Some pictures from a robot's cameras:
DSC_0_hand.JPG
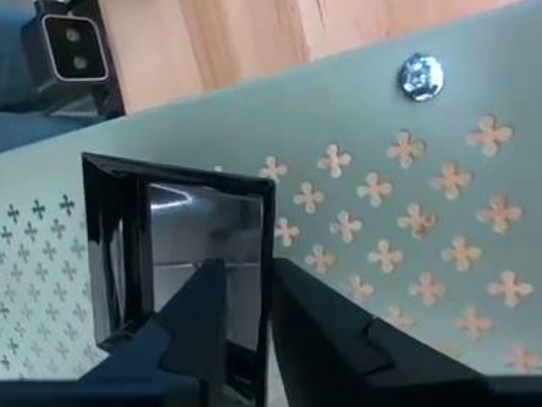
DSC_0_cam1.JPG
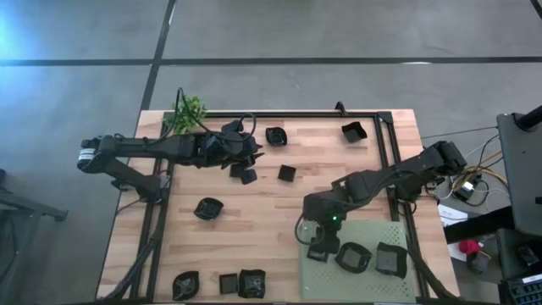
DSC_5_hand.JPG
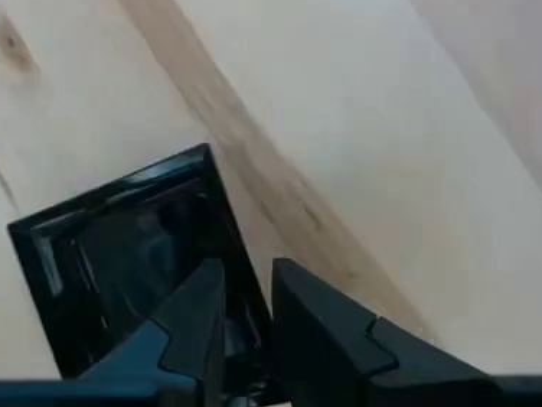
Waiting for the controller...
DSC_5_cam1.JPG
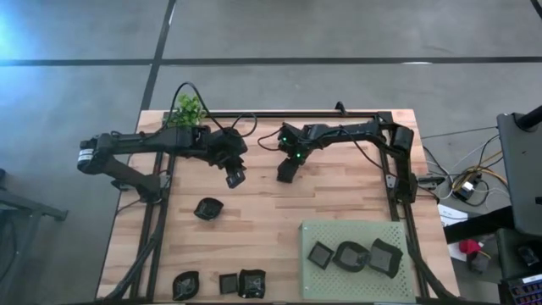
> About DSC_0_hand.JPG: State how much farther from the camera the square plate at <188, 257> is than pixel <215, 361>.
About 5.0 cm.
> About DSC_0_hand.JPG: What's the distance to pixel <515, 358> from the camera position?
About 10.5 cm.
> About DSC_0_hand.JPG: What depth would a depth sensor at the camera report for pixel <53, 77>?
About 27.8 cm.
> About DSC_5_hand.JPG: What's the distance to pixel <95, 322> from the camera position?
About 12.3 cm.
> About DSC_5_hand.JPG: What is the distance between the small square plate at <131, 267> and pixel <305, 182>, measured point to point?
About 5.0 cm.
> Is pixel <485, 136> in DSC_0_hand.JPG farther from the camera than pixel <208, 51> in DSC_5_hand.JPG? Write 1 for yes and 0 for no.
0
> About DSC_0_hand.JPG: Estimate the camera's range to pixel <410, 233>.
About 10.9 cm.
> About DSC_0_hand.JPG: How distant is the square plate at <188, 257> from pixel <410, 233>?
About 5.5 cm.
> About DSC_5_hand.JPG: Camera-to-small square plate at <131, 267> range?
About 12.1 cm.
